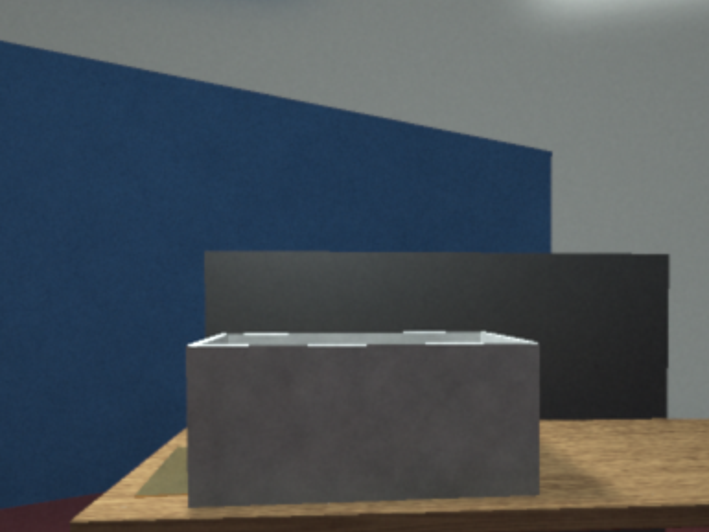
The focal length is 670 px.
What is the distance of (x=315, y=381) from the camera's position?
2.338 ft

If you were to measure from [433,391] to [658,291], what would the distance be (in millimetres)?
901

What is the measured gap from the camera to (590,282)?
1.409 meters

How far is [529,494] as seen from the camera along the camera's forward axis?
71.6 centimetres

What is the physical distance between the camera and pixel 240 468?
70.4 cm

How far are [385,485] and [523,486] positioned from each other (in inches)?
6.07

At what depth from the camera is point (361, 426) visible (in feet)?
2.337

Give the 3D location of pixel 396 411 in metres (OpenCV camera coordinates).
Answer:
(0.046, 0.159, 0.715)

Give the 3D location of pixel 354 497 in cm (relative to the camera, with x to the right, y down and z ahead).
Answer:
(0.0, 25.2, 70.8)

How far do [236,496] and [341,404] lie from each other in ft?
0.480

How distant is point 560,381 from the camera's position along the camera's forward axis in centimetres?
139.7

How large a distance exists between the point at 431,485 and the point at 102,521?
0.340 metres

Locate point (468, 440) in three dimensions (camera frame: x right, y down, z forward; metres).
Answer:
(0.125, 0.193, 0.716)

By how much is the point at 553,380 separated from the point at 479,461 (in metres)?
0.740

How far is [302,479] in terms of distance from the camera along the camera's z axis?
0.706 m

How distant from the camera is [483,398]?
720mm

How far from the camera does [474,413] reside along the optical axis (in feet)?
2.357
